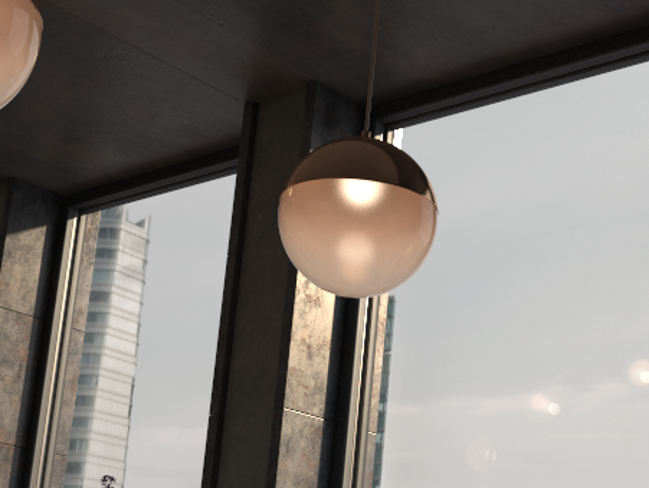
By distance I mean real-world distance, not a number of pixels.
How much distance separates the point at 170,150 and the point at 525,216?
1.84m

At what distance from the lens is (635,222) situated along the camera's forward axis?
12.8 feet

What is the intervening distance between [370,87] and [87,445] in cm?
386

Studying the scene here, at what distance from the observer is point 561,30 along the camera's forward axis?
13.6 ft

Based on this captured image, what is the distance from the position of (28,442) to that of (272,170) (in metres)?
1.92

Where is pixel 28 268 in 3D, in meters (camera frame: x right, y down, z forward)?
(-1.34, 0.12, 5.94)

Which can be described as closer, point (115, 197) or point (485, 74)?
point (485, 74)

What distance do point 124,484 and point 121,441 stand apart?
194 mm

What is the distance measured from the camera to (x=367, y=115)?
6.50ft

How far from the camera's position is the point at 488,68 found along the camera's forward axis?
4.45 m

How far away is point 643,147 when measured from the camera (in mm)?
3952

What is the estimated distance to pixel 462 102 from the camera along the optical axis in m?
4.56

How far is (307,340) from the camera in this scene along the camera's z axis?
443 cm

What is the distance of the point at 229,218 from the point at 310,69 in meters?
0.91

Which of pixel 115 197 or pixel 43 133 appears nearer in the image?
pixel 43 133

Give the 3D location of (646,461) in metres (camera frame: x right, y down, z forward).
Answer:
(0.94, 0.63, 3.60)

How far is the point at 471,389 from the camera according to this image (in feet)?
13.6

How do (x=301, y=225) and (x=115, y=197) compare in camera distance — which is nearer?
(x=301, y=225)

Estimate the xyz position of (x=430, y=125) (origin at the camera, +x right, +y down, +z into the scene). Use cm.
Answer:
(39, -42, 464)

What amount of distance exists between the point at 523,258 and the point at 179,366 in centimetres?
171

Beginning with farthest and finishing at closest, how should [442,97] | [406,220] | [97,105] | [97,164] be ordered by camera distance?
[97,164], [97,105], [442,97], [406,220]

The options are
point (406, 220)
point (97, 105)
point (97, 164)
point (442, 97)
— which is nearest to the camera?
point (406, 220)

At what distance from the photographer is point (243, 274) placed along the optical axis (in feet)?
15.4
